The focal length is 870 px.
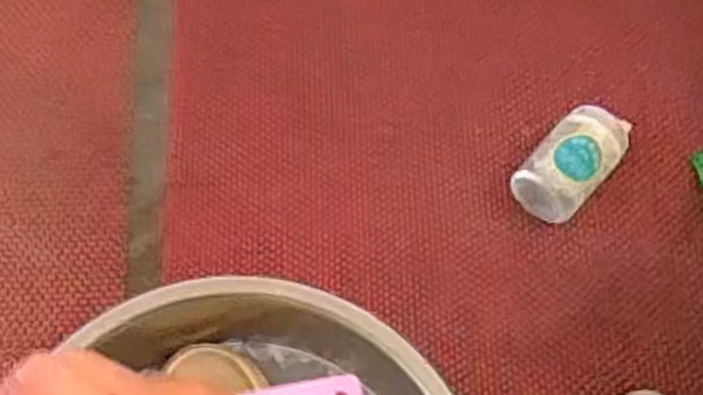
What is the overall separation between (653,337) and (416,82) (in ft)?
1.116

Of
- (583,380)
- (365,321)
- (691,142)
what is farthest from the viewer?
(691,142)

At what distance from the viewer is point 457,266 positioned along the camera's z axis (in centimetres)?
84.0

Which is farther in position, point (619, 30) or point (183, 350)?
point (619, 30)

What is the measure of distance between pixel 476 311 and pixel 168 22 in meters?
0.434

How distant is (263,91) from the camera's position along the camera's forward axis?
0.904 m

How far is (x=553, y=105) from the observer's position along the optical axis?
35.08 inches

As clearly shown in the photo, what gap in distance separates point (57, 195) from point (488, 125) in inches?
16.91

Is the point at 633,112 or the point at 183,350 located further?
the point at 633,112

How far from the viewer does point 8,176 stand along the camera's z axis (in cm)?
84.3

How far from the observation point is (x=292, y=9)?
0.949m

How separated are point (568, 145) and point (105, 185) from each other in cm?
43.5

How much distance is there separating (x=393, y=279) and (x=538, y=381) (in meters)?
0.162

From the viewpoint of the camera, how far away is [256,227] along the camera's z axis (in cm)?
84.5

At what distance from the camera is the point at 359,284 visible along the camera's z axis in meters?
0.833

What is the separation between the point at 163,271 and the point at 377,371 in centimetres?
22.7

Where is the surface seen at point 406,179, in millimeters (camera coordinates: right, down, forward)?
(53, -17, 876)

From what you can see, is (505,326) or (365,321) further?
(505,326)

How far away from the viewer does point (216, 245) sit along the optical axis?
0.828m

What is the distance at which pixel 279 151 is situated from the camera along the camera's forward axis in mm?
882

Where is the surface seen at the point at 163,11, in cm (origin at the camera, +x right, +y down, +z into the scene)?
(-19.8, -19.4, 92.2)

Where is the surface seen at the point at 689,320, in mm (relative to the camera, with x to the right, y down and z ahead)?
(296, 109, 786)

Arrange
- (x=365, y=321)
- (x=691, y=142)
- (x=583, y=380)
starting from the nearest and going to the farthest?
1. (x=365, y=321)
2. (x=583, y=380)
3. (x=691, y=142)
